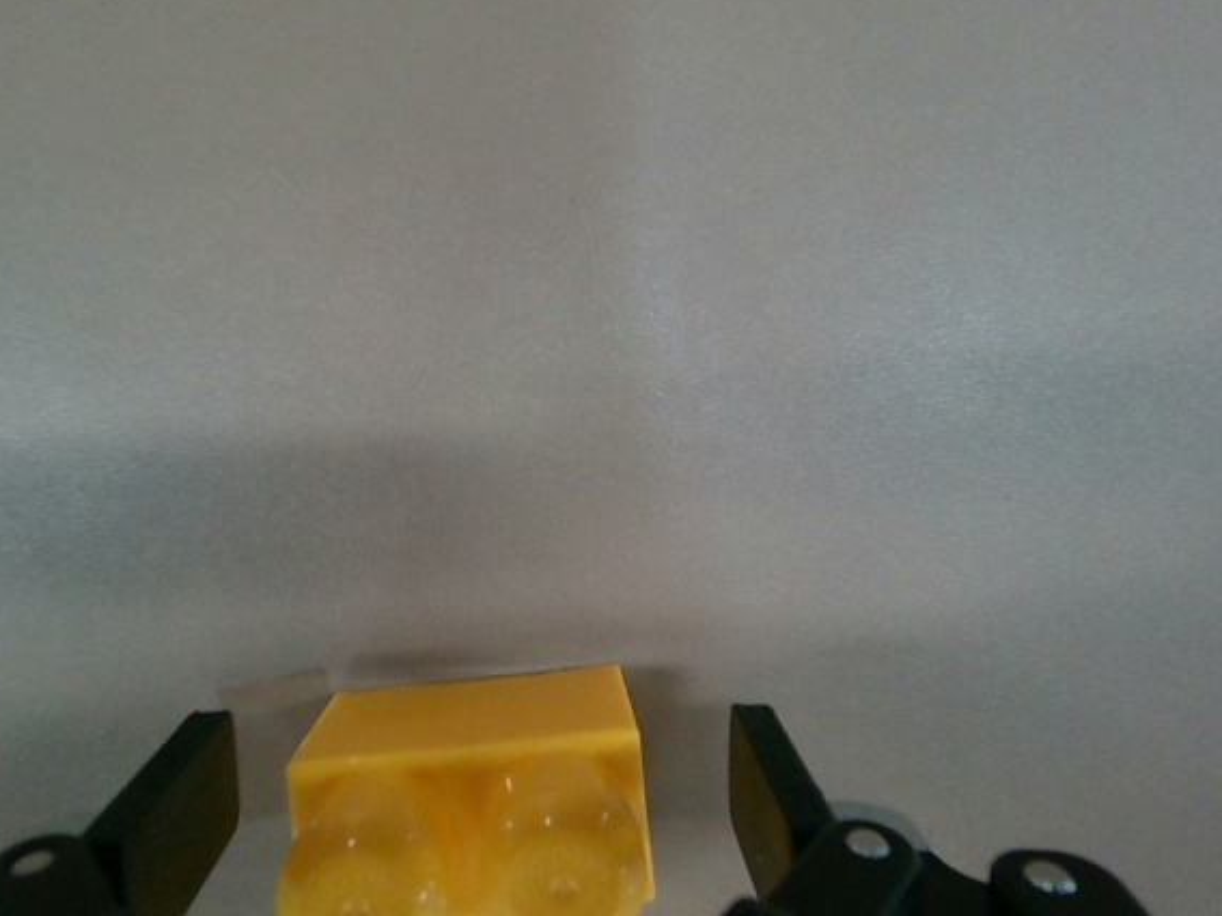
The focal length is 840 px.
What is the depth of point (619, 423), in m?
0.184
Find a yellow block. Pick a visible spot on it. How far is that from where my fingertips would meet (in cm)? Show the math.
Where the fingertips would meet: pixel (486, 723), depth ≈ 16.4 cm
Yellow block: pixel (481, 796), depth ≈ 14.9 cm
Forward = object depth − fingertip depth = 14.9 − 16.4 = -1.5 cm
Right of the fingertips ≈ 0.0 cm
Down from the fingertips ≈ 0.7 cm
Straight-line distance = √(forward² + right² + down²) = √((-1.5)² + 0.0² + 0.7²) = 1.7 cm
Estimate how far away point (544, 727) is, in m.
0.157
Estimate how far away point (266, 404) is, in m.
0.182
